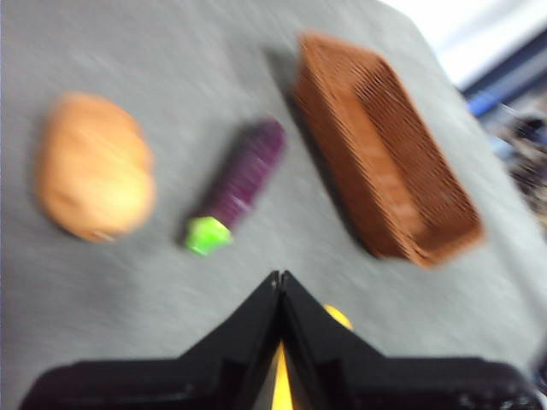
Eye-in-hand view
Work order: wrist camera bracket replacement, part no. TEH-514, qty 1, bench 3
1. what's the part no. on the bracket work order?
TEH-514
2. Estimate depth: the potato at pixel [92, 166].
23 centimetres
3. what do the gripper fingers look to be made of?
black plastic or rubber
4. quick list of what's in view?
A purple eggplant with a green end, a tan potato-like item, a brown basket and a partly hidden yellow object on a grey surface, with some blurry clutter at the right.
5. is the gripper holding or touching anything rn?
There's a yellow object right behind the fingers, but I can't tell if they're touching it.
